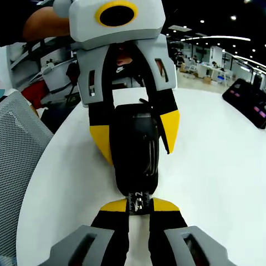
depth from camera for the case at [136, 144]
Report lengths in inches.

4.0

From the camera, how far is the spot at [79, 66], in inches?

3.9

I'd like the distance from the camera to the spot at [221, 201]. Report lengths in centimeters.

9.8

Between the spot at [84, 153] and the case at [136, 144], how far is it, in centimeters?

12.2

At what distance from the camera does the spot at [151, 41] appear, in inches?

3.4

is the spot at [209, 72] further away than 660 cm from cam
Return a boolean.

False

